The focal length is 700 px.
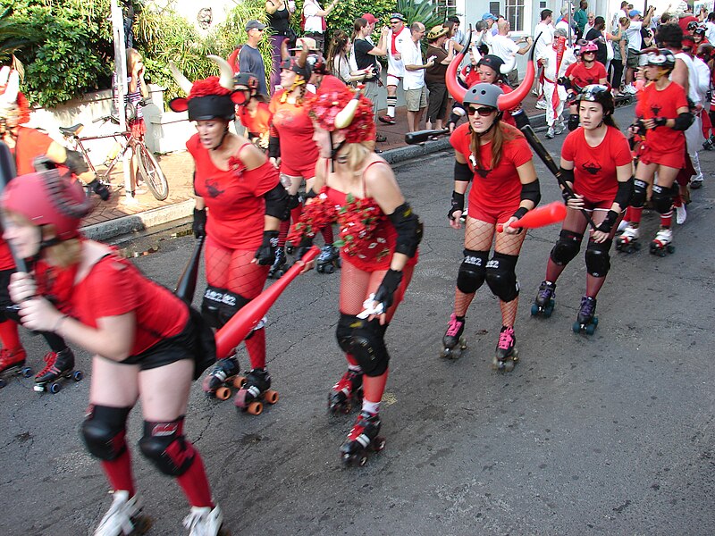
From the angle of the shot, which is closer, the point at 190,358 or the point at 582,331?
the point at 190,358

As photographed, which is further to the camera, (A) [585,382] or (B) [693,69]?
(B) [693,69]

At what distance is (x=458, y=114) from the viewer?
16.9 ft

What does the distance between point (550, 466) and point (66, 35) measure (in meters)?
9.39

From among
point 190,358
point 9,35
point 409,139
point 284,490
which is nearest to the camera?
point 190,358

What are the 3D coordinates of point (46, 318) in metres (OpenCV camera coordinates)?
(-1.16, 0.19, 2.60)

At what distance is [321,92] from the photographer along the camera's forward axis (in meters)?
3.86

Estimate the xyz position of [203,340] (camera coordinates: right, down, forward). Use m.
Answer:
(-0.70, 0.33, 3.14)

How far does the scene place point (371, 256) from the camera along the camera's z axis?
12.8ft

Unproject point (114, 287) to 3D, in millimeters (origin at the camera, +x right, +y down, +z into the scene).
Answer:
(-929, 74, 2668)

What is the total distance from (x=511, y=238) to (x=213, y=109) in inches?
84.1

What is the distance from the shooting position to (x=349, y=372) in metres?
4.38

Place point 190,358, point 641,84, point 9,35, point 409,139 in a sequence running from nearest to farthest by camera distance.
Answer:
point 190,358 → point 409,139 → point 641,84 → point 9,35

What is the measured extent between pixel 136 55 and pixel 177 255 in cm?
392

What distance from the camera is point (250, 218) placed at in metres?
4.25

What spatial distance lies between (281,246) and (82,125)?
479 centimetres

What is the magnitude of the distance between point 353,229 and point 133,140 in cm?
613

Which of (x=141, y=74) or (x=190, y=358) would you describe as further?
(x=141, y=74)

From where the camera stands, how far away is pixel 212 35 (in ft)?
41.0

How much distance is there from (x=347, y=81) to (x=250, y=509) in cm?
987

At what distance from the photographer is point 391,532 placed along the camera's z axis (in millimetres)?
3320

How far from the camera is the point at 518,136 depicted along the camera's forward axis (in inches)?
185

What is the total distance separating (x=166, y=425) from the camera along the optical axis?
2969 mm
